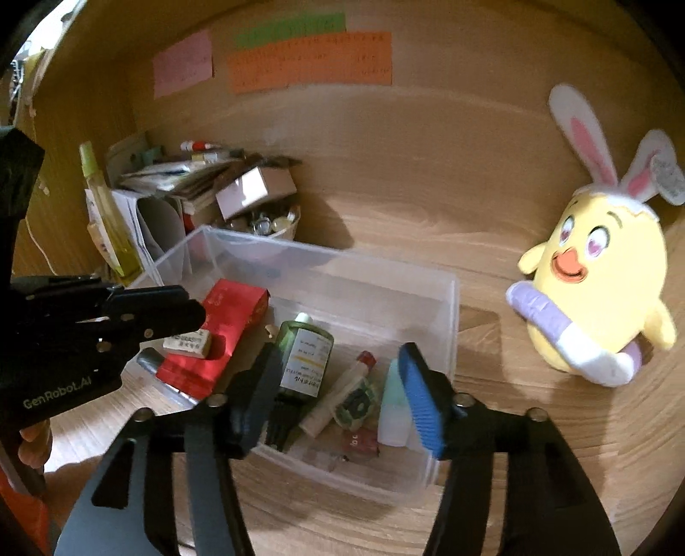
Looking through the camera, the spot at x=317, y=59 is about 21.0cm away.
The image puts the spot at x=269, y=284 at a depth of 26.9cm.
Comparing the spot at x=242, y=267 and the spot at x=273, y=384, the smaller distance from the camera belongs to the spot at x=273, y=384.
Between the spot at x=561, y=230 and the spot at x=190, y=290, the object deeper in the scene is the spot at x=190, y=290.
The image puts the spot at x=491, y=356 at a depth of 21.4cm.
